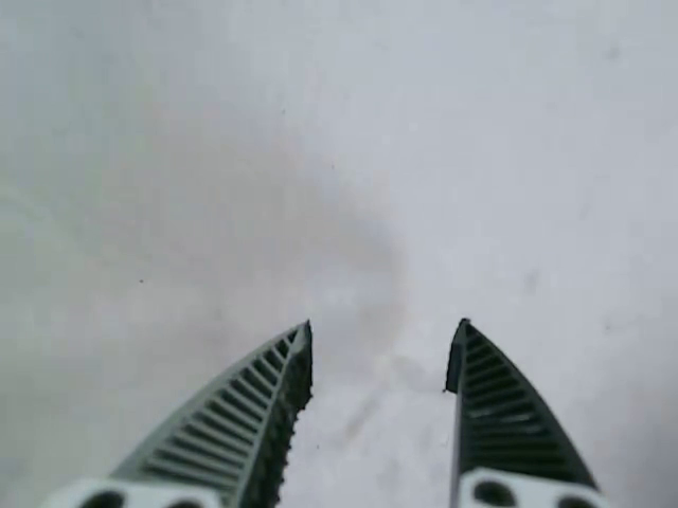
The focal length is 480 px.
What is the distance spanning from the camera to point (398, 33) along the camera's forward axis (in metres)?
0.147

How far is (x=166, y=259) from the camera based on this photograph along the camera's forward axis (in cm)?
14.1

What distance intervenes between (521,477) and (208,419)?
5.6 centimetres

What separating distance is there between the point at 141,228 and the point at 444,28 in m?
0.110

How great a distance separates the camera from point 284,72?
144 mm

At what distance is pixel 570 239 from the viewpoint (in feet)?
0.500

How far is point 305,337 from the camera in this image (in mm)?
118

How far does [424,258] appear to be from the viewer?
0.486ft

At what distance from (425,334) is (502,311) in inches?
1.01

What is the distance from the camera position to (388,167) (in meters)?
0.147

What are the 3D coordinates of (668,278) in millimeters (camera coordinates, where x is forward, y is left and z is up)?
(156, -107, -8)

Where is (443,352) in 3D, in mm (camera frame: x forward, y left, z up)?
(149, -32, -30)

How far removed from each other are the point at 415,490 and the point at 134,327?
9.8 centimetres

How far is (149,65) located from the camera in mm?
141

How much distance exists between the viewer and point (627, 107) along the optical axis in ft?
0.507

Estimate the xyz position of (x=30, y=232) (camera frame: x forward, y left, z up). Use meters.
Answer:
(0.138, 0.089, 0.007)

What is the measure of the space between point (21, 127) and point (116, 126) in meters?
0.026

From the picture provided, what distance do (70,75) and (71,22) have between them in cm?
1.6
